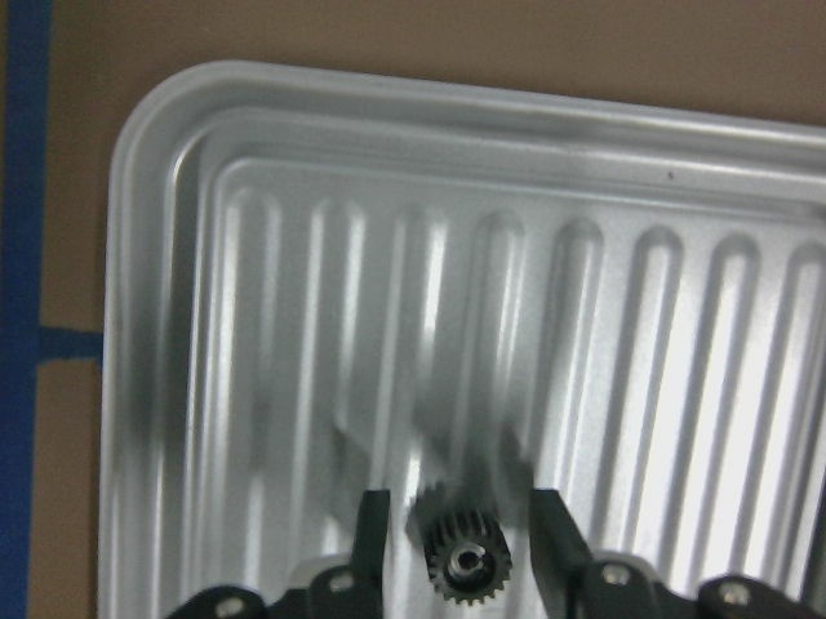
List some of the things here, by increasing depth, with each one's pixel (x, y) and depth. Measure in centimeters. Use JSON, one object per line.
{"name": "blue tape", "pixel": [27, 21], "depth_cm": 13.9}
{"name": "silver metal tray", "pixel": [324, 288], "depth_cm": 15.0}
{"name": "blue tape", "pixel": [54, 343], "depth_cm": 15.0}
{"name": "black gear", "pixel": [467, 555], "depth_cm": 15.2}

